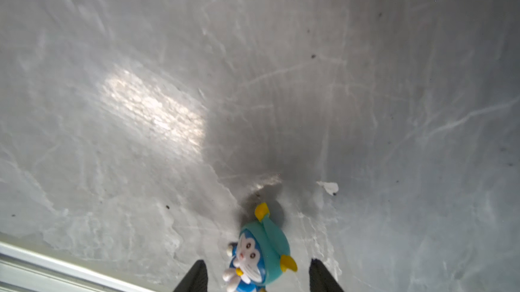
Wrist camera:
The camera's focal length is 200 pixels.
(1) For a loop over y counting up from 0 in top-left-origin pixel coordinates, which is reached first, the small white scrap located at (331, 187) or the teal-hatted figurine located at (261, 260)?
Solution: the small white scrap
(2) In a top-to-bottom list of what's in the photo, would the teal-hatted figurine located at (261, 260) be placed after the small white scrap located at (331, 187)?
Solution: yes
